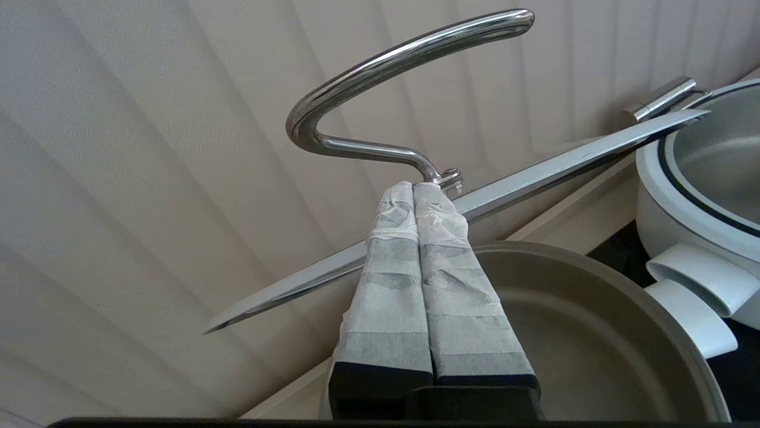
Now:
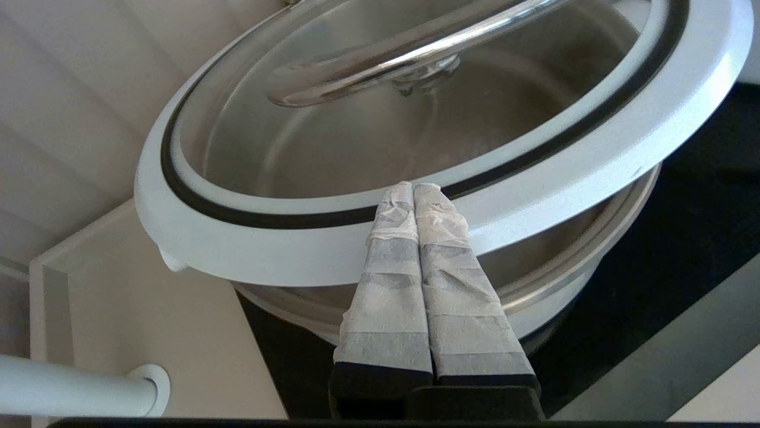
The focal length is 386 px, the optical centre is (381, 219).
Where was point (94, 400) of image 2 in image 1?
out of view
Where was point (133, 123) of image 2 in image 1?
[260, 352]
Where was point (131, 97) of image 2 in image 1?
[262, 335]
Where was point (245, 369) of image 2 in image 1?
out of view
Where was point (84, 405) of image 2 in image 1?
out of view
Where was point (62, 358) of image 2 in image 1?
out of view
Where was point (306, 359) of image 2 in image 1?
out of view
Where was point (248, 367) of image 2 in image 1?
out of view
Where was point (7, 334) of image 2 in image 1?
out of view
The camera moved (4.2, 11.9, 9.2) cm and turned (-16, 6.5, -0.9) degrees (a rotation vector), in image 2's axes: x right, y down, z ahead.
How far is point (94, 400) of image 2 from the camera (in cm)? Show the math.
Same point in image 1: out of view, so can't triangulate
Depth ≈ 27.8 cm
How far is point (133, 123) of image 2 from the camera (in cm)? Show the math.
Same point in image 1: (260, 352)
Lens distortion: small
Corrected for the turn = (260, 352) rotated by (16, -6.5, 0.9) degrees = (217, 240)
Disparity in y = 240 - 123 = 117 px
Pixels from centre = 240 - 219 = 21 px
Depth = (focal length · move down - pixels from centre · move ahead) / disparity = (386 · 11.9 - 21 · 9.2) / 117 = (4593.4 - 193.2) / 117 = 4400.2 / 117 = 37.6 cm
